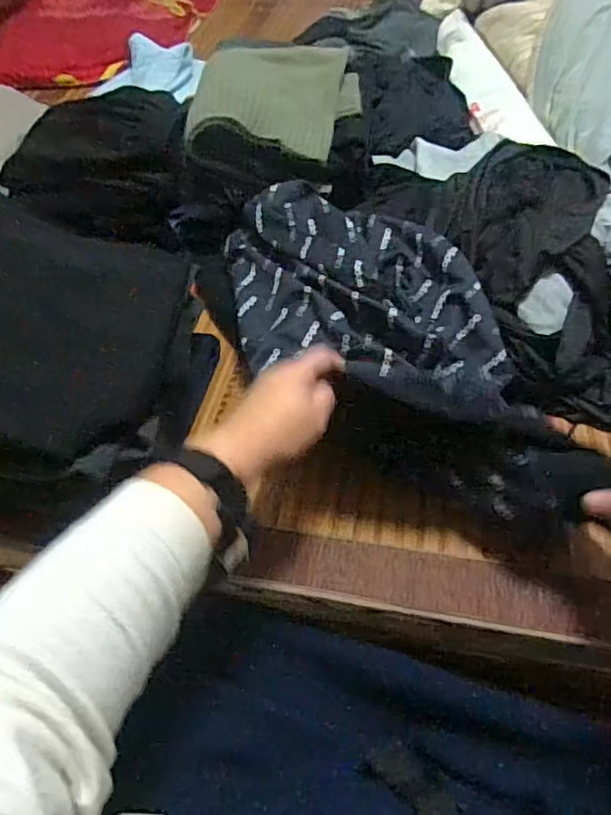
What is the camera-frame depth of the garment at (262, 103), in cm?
82.3
